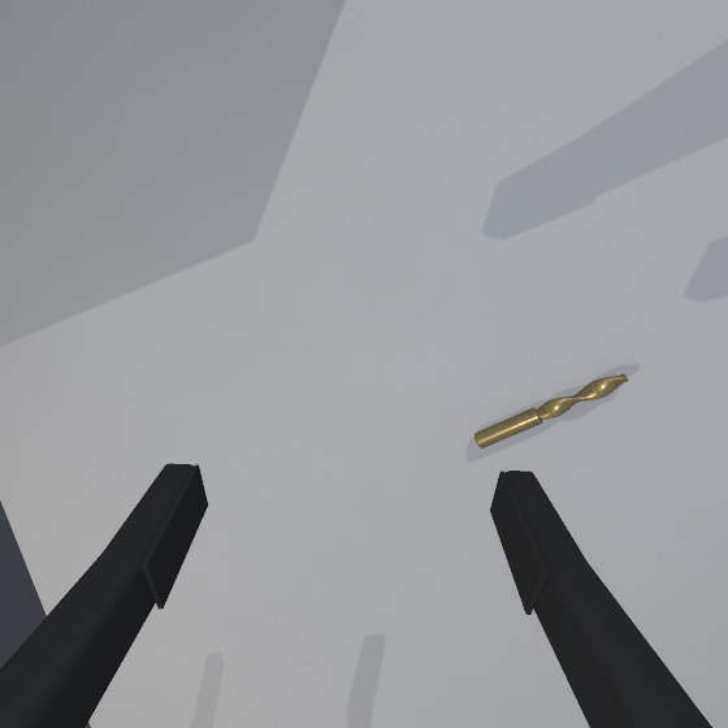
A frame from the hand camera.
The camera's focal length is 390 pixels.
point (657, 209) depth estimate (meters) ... 0.178
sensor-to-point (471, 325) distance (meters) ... 0.212
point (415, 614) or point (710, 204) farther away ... point (415, 614)
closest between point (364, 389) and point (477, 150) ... point (477, 150)
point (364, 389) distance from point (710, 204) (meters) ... 0.186
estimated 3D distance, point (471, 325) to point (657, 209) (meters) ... 0.096
